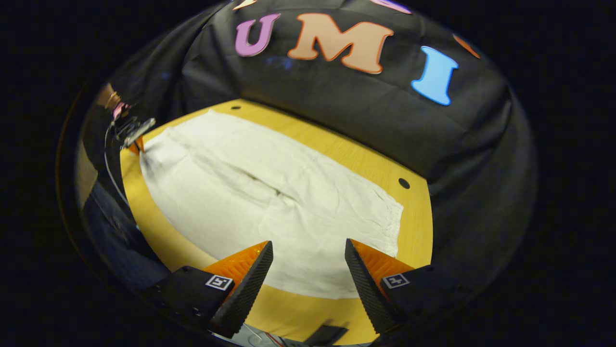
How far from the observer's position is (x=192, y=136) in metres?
0.345

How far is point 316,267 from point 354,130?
45.0 centimetres

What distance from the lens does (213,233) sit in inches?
7.75

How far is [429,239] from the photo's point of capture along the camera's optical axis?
27.0 centimetres

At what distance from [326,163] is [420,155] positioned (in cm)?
33.7

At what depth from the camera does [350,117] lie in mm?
448

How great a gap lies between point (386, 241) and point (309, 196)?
0.607 ft

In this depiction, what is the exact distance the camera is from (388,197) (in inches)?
13.41

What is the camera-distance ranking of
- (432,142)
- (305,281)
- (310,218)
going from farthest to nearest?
(432,142), (310,218), (305,281)

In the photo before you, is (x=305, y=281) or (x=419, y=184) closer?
(x=305, y=281)

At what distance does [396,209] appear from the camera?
1.048ft

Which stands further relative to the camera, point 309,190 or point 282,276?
point 309,190

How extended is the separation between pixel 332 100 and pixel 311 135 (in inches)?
5.93

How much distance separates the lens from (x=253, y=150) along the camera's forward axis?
361mm

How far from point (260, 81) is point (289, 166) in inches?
17.06

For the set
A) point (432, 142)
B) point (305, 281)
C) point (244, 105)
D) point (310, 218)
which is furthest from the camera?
point (244, 105)

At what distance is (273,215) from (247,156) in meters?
0.177

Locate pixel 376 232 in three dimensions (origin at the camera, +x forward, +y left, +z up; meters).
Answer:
(0.262, -0.130, -0.120)

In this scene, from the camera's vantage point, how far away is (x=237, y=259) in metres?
0.098

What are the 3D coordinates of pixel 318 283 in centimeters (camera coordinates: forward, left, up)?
(17.7, -1.4, -17.8)

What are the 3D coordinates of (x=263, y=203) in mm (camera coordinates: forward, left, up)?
(264, 81, -52)

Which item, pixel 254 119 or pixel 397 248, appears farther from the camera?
pixel 254 119

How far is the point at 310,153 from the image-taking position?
406 mm
